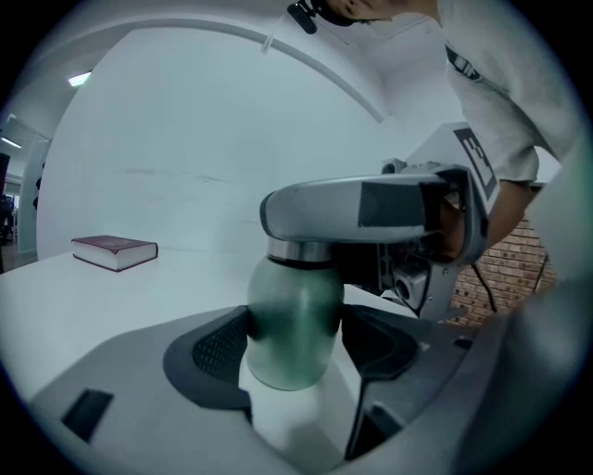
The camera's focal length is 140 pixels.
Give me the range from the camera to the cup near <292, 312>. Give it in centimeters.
about 6.9 cm
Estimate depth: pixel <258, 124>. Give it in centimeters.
about 54.6 cm
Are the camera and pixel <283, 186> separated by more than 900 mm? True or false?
false
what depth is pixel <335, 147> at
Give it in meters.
about 0.801 m
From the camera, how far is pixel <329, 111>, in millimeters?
about 758 mm
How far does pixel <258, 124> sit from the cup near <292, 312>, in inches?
about 30.3 in
